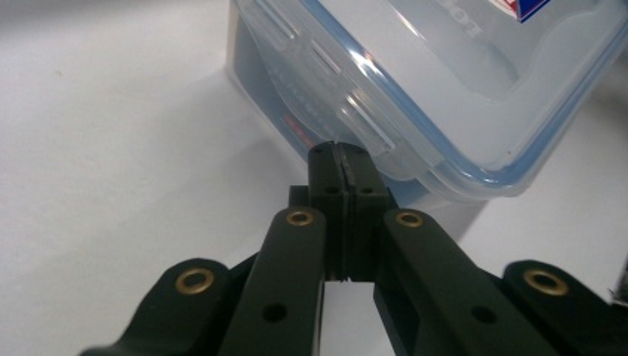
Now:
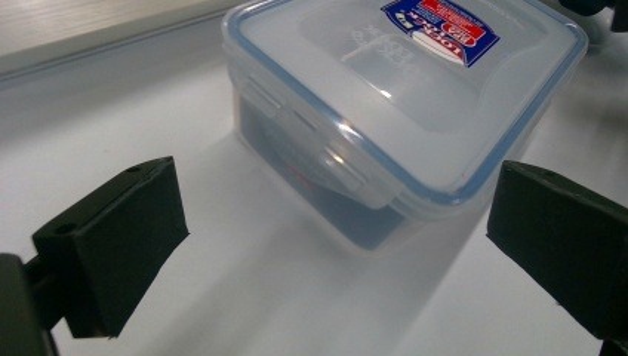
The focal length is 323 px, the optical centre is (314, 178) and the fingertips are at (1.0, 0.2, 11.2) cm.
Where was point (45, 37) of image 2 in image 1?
out of view
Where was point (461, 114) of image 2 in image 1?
[508, 80]
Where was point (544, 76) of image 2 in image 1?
[597, 50]
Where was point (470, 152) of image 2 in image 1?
[517, 125]
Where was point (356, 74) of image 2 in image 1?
[390, 7]
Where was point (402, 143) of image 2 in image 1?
[442, 103]
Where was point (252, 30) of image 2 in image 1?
out of view
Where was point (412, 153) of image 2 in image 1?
[452, 119]
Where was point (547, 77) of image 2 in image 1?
[600, 52]
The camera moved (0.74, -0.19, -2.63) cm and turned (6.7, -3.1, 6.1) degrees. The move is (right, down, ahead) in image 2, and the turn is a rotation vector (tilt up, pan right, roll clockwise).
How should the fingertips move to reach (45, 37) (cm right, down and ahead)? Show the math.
Match in image 1: out of view, so can't triangulate
Depth by eye: about 17.6 cm
Right of the camera = (x - centre x) * depth / focal length = (45 - 314) * 17.6 / 323 = -14.7 cm
Down from the camera = (y - centre y) * depth / focal length = (37 - 178) * 17.6 / 323 = -7.7 cm
Offset = (right, down, depth) - fingertips = (-14.7, -7.7, 17.6) - (1.0, 0.2, 11.2) = (-15.7, -7.9, 6.4) cm
Between the fingers? no
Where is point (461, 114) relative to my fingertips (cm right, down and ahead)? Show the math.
Match in image 1: (508, 80)
Lens distortion: small
Corrected for the turn = (508, 80) rotated by (-6.7, 3.1, -6.1) degrees = (516, 97)
Parallax in x = 516 - 461 = 55 px
Pixels from centre = 516 - 314 = 202 px
Depth = (focal length * move right - pixels from centre * move ahead) / parallax = (323 * 0.74 - 202 * (-2.63)) / 55 = (239.02 - (-531.26)) / 55 = 770.28 / 55 = 14.0 cm
Right of the camera = (x - centre x) * depth / focal length = (461 - 314) * 14.0 / 323 = 6.4 cm
Down from the camera = (y - centre y) * depth / focal length = (114 - 178) * 14.0 / 323 = -2.8 cm
Offset = (right, down, depth) - fingertips = (6.4, -2.8, 14.0) - (1.0, 0.2, 11.2) = (5.4, -3.0, 2.8) cm
Between the fingers? no
